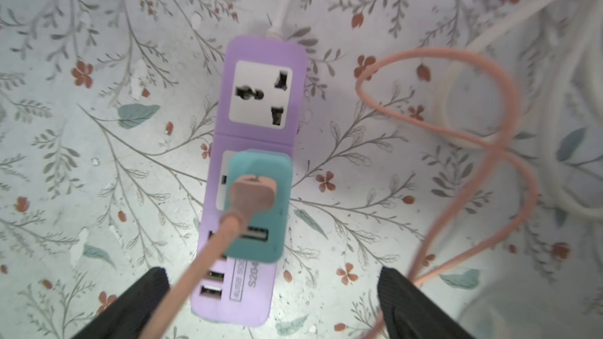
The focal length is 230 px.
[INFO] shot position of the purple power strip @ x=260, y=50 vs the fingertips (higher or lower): higher
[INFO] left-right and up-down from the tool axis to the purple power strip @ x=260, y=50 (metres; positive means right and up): [-0.01, 0.08]
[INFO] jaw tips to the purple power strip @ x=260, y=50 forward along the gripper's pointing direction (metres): 0.07
